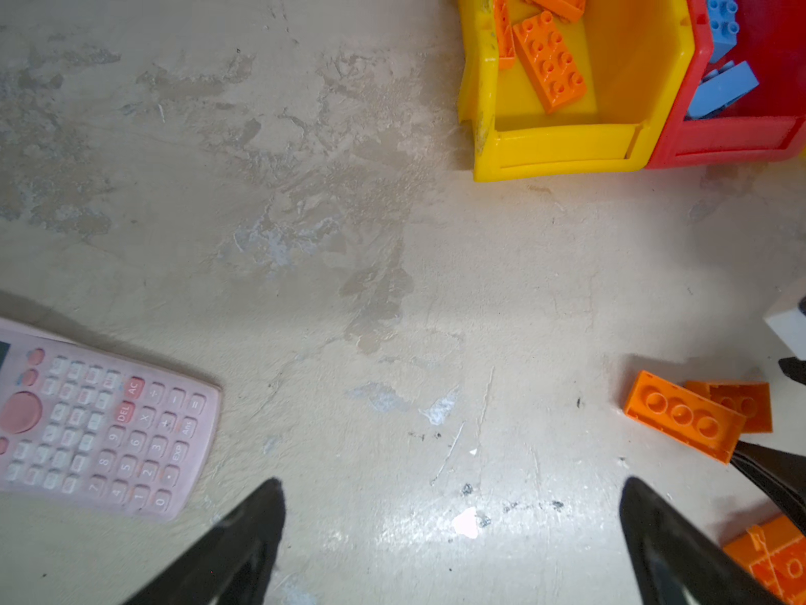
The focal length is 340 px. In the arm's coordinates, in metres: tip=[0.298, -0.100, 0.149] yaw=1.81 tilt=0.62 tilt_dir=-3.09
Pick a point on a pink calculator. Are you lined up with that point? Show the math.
Pink calculator: pixel (86, 420)
Spot straight below the gripper: (421, 408)
Error right in the image ≈ -0.188 m
Error up in the image ≈ 0.001 m
Image right, in the arm's axes = (cos(yaw), sin(yaw)) = (cos(1.81), sin(1.81)) = (-0.237, 0.972)
Image up, in the arm's axes = (-sin(yaw), cos(yaw)) = (-0.972, -0.237)
Move = error right × image right + error up × image up = -0.188 × (-0.237, 0.972) + 0.001 × (-0.972, -0.237) = (0.044, -0.183) m
Target = tip + move = (0.298, -0.100) + (0.044, -0.183) = (0.342, -0.283) m
Distance to move = √(0.044² + (-0.183)²) = 0.188 m
Lined up (within 0.02 m)? 0.188 ≥ 0.02, so no
